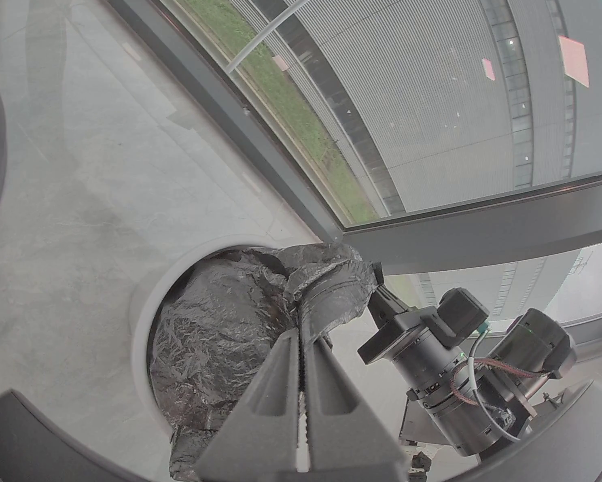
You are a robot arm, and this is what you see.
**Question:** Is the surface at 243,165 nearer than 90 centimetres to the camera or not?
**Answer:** yes

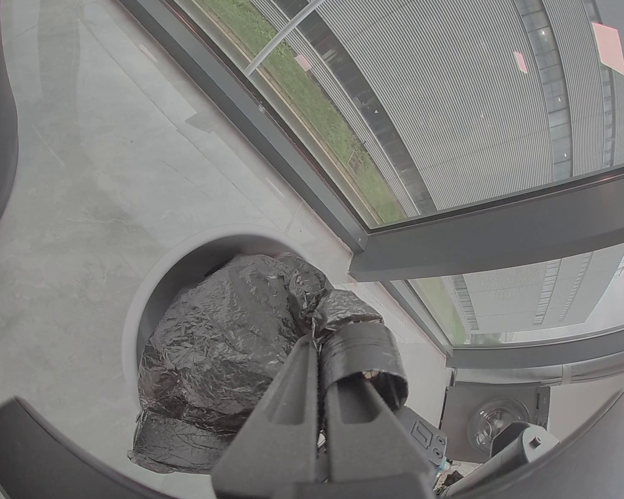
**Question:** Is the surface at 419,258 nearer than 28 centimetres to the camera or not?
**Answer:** no

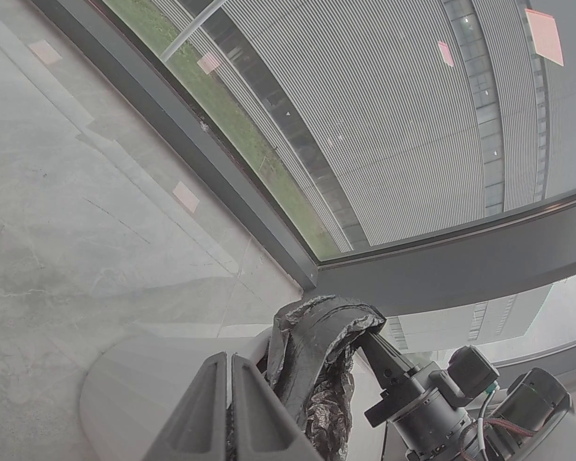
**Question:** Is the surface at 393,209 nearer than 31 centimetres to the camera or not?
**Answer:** no

